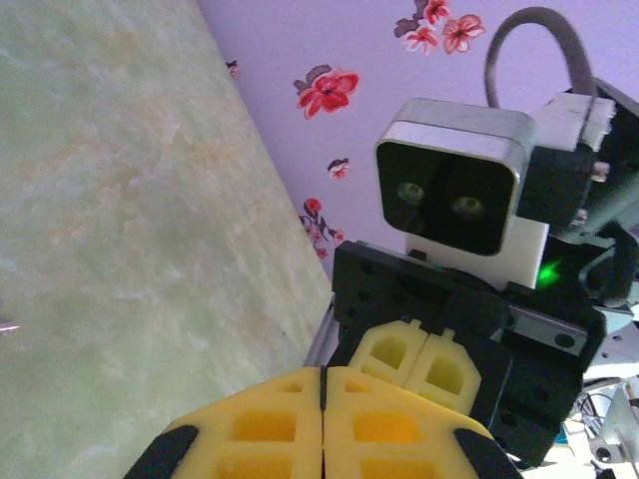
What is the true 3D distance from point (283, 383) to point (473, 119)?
approximately 8.7 cm
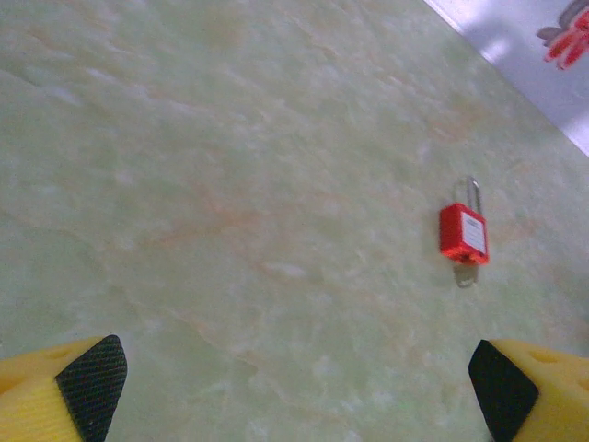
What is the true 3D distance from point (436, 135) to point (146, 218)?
approximately 30.2 cm
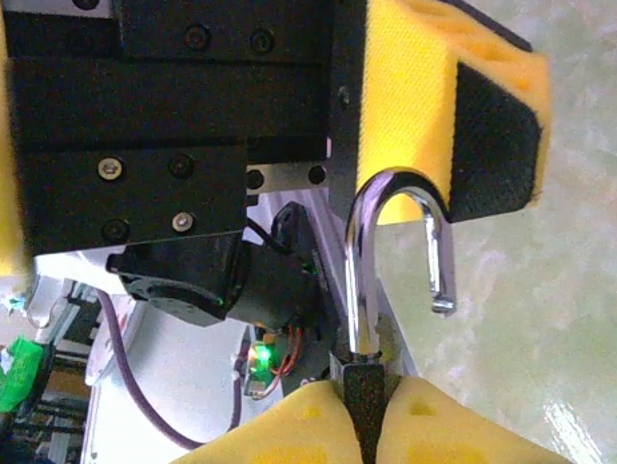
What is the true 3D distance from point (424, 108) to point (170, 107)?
approximately 6.2 cm
